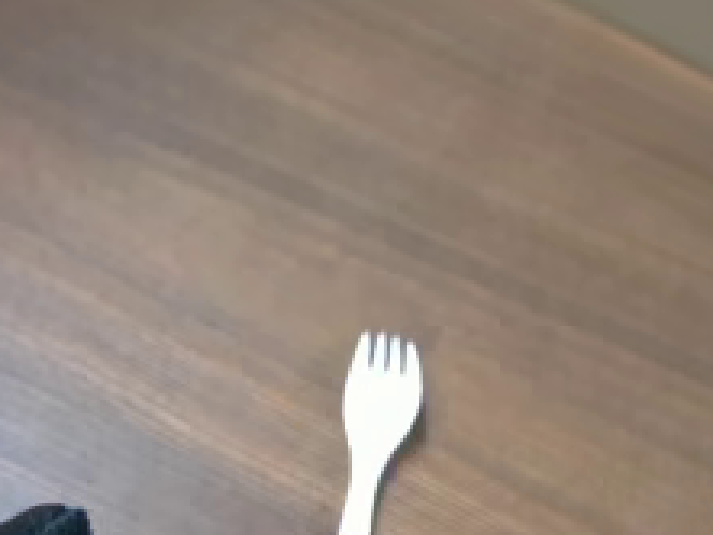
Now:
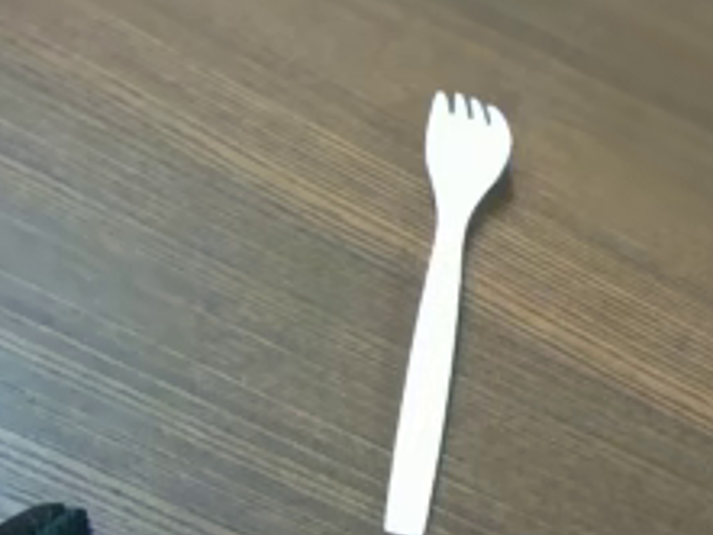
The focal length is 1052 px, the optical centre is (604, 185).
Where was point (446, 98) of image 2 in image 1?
[369, 343]
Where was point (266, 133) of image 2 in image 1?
[207, 396]
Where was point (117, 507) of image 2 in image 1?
out of view
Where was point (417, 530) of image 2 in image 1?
out of view
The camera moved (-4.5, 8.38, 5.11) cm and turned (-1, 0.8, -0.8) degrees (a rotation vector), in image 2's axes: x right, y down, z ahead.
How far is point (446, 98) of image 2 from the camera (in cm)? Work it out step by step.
In image 1: (369, 343)
Lens distortion: small
Without the rotation = (369, 343) rotated by (1, -0.8, 0.8) degrees = (352, 321)
Disparity in y = 321 - 98 = 223 px
Pixels from centre = 321 - 185 = 136 px
Depth = (focal length × move down - pixels from centre × move ahead) / disparity = (1052 × 8.38 - 136 × 5.11) / 223 = (8815.76 - 694.96) / 223 = 8120.8 / 223 = 36.4 cm
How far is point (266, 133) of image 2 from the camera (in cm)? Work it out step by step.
In image 1: (207, 396)
Lens distortion: small
Without the rotation = (207, 396) rotated by (1, -0.8, 0.8) degrees = (189, 372)
Disparity in y = 372 - 133 = 239 px
Pixels from centre = 372 - 185 = 187 px
Depth = (focal length × move down - pixels from centre × move ahead) / disparity = (1052 × 8.38 - 187 × 5.11) / 239 = (8815.76 - 955.57) / 239 = 7860.19 / 239 = 32.9 cm
